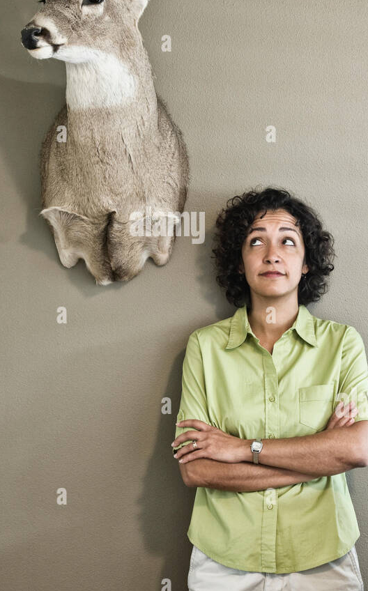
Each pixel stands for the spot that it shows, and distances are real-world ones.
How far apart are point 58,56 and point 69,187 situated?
0.41m

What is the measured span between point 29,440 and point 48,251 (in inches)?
23.4

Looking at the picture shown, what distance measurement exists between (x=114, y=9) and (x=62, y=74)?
1.24 ft

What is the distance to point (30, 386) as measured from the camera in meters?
2.22

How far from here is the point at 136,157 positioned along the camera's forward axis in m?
2.04

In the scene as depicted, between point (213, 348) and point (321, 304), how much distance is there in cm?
39

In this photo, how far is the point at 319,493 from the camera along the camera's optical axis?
1961 mm

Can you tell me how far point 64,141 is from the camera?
2.11 metres

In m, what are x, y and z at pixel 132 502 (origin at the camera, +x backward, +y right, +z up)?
(-2.20, -0.16, -0.63)

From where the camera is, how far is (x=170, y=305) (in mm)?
2215

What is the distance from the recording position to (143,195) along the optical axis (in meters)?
2.08

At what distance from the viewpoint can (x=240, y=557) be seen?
1.92m

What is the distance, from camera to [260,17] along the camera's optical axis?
221 cm

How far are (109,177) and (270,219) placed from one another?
0.48 m

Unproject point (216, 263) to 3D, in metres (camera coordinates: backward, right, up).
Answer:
(-2.17, 0.10, 0.10)

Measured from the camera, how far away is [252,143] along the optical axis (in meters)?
2.21

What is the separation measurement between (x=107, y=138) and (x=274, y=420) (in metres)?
0.92

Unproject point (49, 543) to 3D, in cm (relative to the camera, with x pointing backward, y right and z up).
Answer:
(-220, -42, -76)
